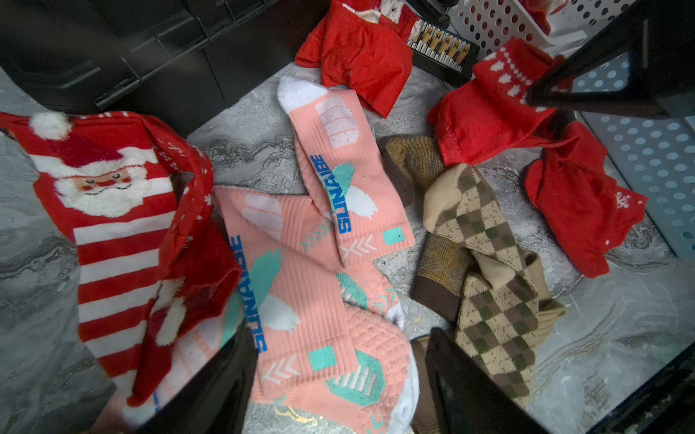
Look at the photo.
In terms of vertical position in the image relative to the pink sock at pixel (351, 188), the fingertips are further down.
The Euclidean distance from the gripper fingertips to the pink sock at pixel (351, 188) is 15.9 cm.
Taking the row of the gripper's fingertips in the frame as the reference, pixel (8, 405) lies below it.
